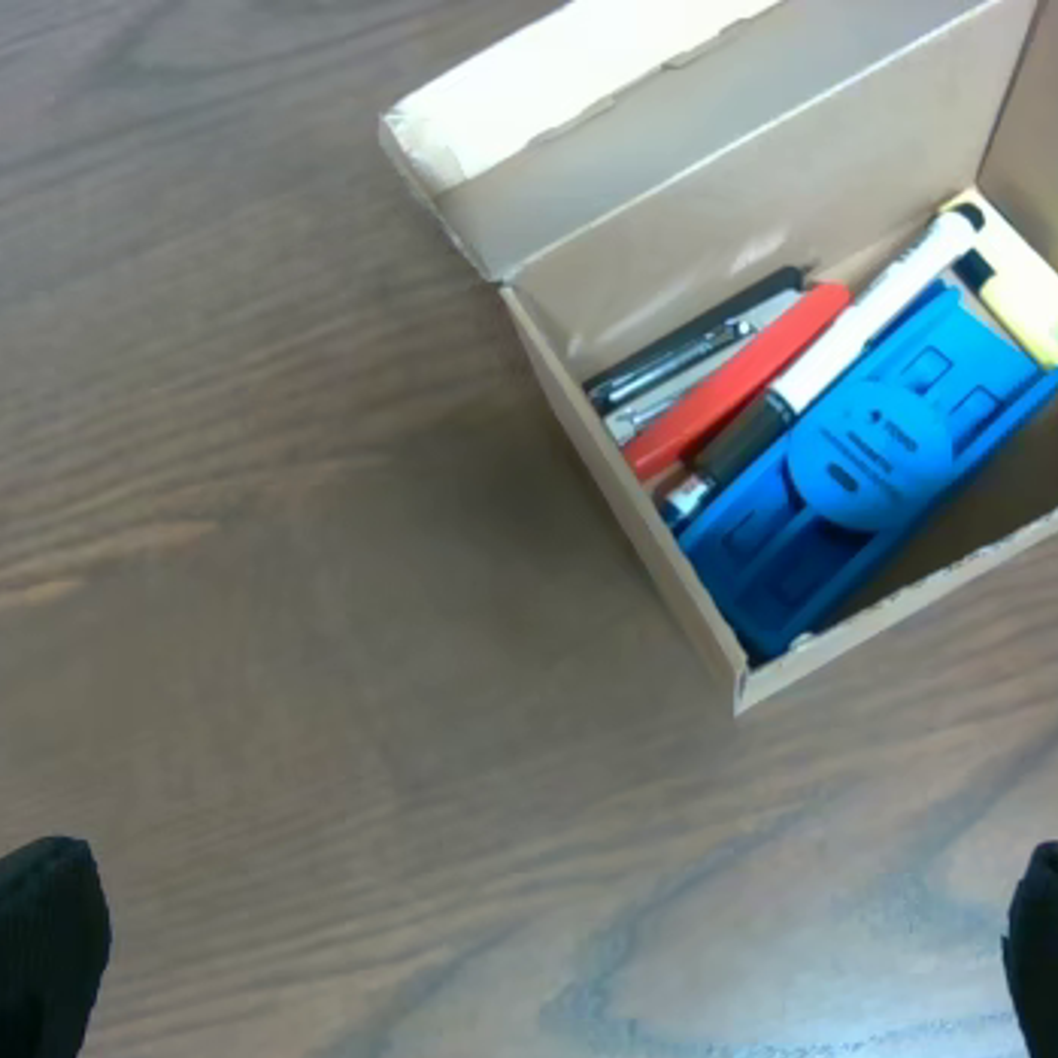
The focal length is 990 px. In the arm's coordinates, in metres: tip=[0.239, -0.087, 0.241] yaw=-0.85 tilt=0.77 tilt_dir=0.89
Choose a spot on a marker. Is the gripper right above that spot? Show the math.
Marker: at (759, 425)
Spot straight below the gripper: (659, 868)
Error right in the picture ≈ 0.041 m
Error up in the picture ≈ 0.151 m
Picture right, in the arm's axes = (cos(yaw), sin(yaw)) = (cos(-0.85), sin(-0.85)) = (0.660, -0.751)
Picture up, in the arm's axes = (-sin(yaw), cos(yaw)) = (0.751, 0.660)
Move = error right * picture right + error up * picture up = 0.041 * (0.660, -0.751) + 0.151 * (0.751, 0.660) = (0.140, 0.069) m
New position = tip + move = (0.239, -0.087) + (0.140, 0.069) = (0.379, -0.018) m
Length of the move = sqrt(0.140^2 + 0.069^2) = 0.156 m
Lined up (within 0.02 m)? 0.156 >= 0.02, so no
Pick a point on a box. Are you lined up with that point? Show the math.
Box: at (677, 147)
Spot straight below the gripper: (659, 868)
Error right in the picture ≈ 0.015 m
Error up in the picture ≈ 0.202 m
Picture right, in the arm's axes = (cos(yaw), sin(yaw)) = (cos(-0.85), sin(-0.85)) = (0.660, -0.751)
Picture up, in the arm's axes = (-sin(yaw), cos(yaw)) = (0.751, 0.660)
Move = error right * picture right + error up * picture up = 0.015 * (0.660, -0.751) + 0.202 * (0.751, 0.660) = (0.162, 0.122) m
New position = tip + move = (0.239, -0.087) + (0.162, 0.122) = (0.401, 0.035) m
Length of the move = sqrt(0.162^2 + 0.122^2) = 0.203 m
Lined up (within 0.02 m)? 0.203 >= 0.02, so no
